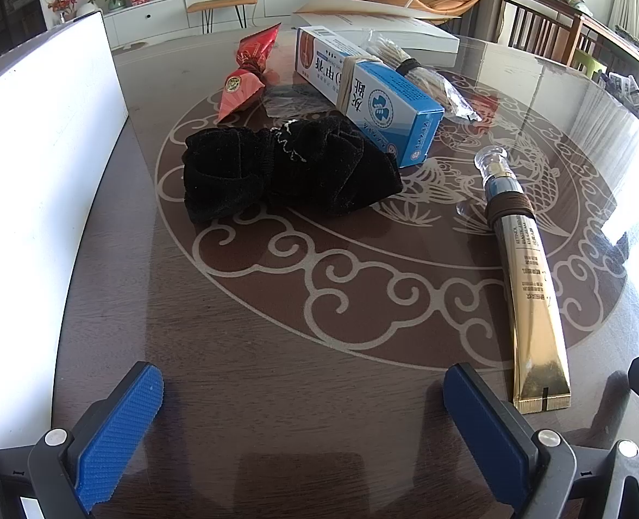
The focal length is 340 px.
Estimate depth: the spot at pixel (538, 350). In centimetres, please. ~11 centimetres
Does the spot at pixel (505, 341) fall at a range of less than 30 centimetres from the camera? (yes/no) Yes
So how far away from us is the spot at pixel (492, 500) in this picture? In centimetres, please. ~9 centimetres
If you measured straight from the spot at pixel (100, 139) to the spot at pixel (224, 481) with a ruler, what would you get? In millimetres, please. ~213 millimetres
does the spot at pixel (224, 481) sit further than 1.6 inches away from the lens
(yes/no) Yes
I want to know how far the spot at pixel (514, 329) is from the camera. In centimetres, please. ~12 centimetres
